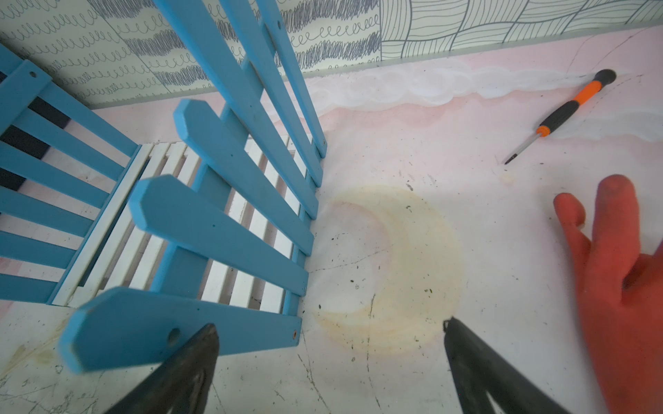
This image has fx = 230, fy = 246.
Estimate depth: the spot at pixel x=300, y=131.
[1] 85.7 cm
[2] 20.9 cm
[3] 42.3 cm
2
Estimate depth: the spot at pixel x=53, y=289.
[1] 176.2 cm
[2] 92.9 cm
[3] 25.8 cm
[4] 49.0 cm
3
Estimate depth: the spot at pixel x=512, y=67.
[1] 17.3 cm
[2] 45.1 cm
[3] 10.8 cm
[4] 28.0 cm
4
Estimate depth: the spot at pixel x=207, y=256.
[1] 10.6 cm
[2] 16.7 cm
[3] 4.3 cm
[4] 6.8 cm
1
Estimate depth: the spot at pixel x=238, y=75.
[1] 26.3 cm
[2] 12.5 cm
2
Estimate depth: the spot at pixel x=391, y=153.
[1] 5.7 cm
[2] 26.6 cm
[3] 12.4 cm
2
